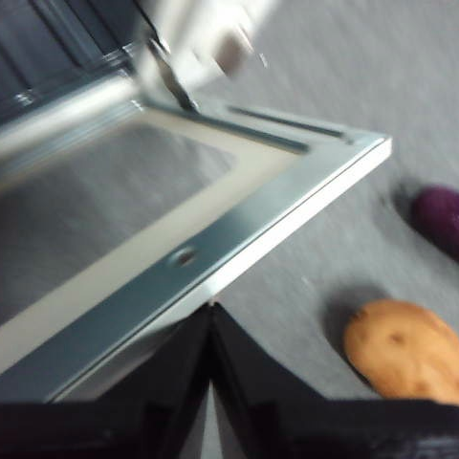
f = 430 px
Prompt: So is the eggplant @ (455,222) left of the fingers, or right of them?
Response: right

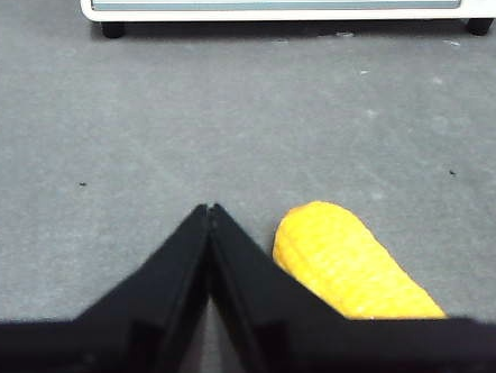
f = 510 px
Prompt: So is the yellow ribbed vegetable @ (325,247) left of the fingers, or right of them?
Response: right

